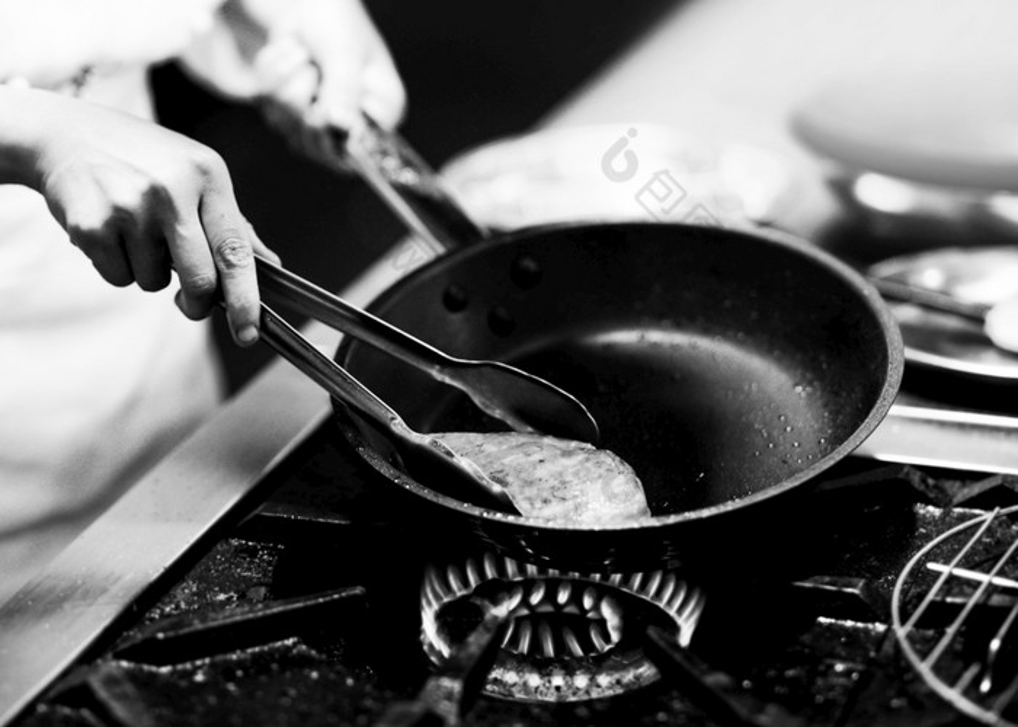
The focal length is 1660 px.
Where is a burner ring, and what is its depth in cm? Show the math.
Position in the image: (559, 625)
Opposite edges: (422, 614), (692, 631)
Size in pixels = sqrt((692 - 422)**2 + (631 - 614)**2) = 271 px
Actual size ~ 12.5 cm
Distance from the camera = focal length * actual size / size in pixels = 1660 * 12.5 / 271 = 76.6 cm
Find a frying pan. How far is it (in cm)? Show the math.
Position in the image: (640, 359)
Opposite edges: (343, 342), (893, 394)
Size in pixels = sqrt((893 - 343)**2 + (394 - 342)**2) = 552 px
Actual size ~ 30.0 cm
Distance from the camera = focal length * actual size / size in pixels = 1660 * 30.0 / 552 = 90.2 cm
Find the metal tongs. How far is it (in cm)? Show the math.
Position in the image: (460, 374)
Opposite edges: (262, 307), (591, 441)
Size in pixels = sqrt((591 - 262)**2 + (441 - 307)**2) = 355 px
Actual size ~ 17.2 cm
Distance from the camera = focal length * actual size / size in pixels = 1660 * 17.2 / 355 = 80.4 cm
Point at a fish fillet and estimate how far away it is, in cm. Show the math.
Position in the image: (554, 476)
Opposite edges: (432, 435), (647, 508)
Size in pixels = sqrt((647 - 432)**2 + (508 - 435)**2) = 227 px
Actual size ~ 10.8 cm
Distance from the camera = focal length * actual size / size in pixels = 1660 * 10.8 / 227 = 79.0 cm
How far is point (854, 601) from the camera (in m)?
0.737
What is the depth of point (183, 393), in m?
1.045
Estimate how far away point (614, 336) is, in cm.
94.4
